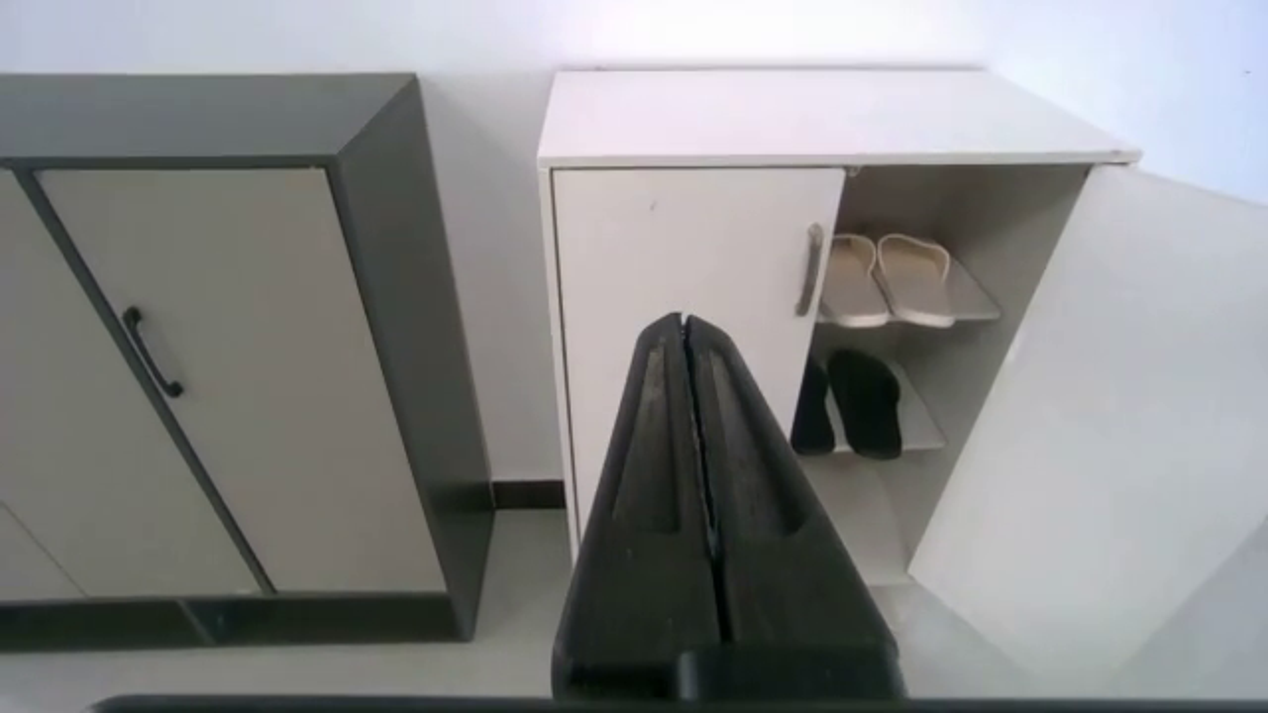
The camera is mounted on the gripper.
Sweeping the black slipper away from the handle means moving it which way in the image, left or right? right
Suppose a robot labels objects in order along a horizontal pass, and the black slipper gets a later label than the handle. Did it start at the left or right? left
